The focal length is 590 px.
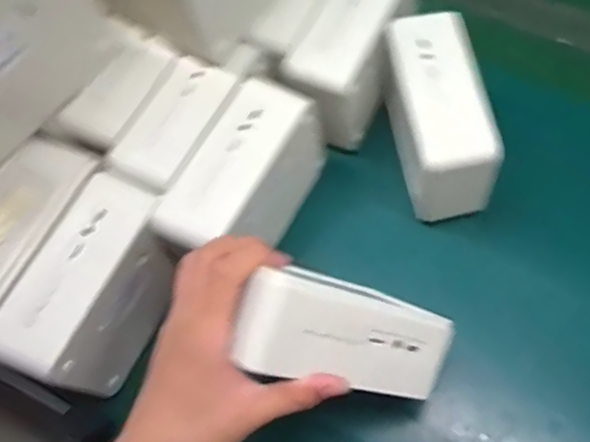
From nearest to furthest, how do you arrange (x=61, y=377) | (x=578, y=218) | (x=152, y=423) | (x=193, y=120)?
(x=152, y=423)
(x=61, y=377)
(x=193, y=120)
(x=578, y=218)

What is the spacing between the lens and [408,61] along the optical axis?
17.37 inches

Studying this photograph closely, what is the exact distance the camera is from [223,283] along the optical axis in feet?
1.142

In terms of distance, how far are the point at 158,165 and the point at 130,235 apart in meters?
0.054

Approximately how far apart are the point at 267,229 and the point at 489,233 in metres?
0.206

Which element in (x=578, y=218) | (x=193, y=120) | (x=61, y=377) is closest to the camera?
(x=61, y=377)

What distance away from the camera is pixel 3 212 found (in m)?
0.444

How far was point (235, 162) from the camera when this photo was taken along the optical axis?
433 millimetres

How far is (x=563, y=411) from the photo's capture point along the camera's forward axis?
1.629 ft

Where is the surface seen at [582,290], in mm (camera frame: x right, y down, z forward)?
(260, 63, 505)

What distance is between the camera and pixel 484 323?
537 mm

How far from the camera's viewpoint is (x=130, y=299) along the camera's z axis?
45.0cm

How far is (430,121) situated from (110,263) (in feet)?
0.788

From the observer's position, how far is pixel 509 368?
0.525 meters

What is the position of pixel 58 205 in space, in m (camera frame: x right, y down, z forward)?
(-0.159, -0.011, 0.438)

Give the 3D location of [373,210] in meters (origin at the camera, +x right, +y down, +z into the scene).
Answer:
(0.072, -0.009, 0.538)

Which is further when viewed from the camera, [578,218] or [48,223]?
[578,218]

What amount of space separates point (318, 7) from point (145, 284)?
0.252 m

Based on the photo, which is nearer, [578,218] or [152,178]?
[152,178]

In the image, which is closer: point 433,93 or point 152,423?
point 152,423

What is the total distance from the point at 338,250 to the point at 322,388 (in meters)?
0.226

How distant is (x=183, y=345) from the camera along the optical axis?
351 mm

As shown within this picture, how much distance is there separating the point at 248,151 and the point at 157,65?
106 millimetres
